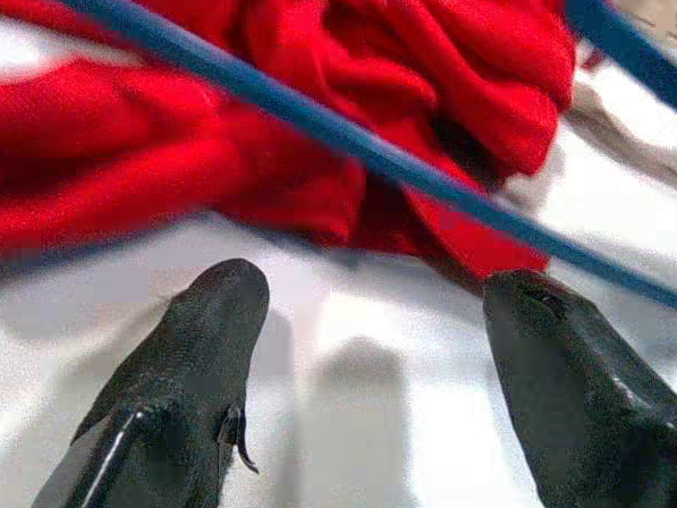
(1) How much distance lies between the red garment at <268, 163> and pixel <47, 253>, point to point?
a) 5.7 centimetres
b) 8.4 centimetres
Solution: a
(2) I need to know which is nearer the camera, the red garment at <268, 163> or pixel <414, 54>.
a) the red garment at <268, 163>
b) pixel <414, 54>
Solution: a
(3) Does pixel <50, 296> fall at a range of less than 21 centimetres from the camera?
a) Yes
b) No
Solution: a
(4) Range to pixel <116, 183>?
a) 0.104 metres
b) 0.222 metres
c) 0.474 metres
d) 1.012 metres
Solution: a
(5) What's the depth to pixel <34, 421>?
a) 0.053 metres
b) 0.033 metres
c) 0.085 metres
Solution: c
